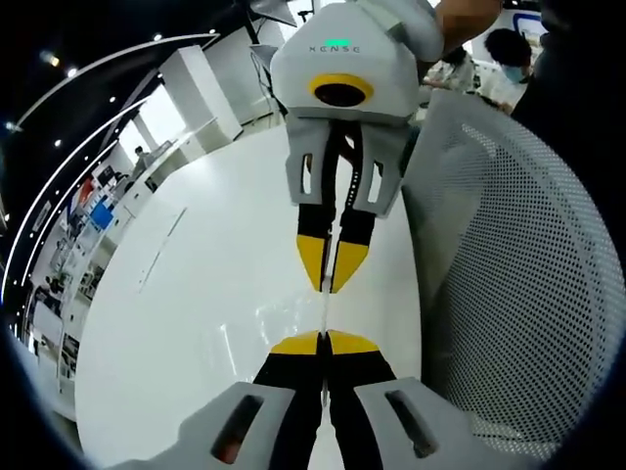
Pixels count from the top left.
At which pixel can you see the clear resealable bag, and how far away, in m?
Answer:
This photo doesn't show any clear resealable bag.
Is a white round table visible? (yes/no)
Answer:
yes
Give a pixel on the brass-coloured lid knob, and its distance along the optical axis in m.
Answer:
The camera can't see the brass-coloured lid knob from here.
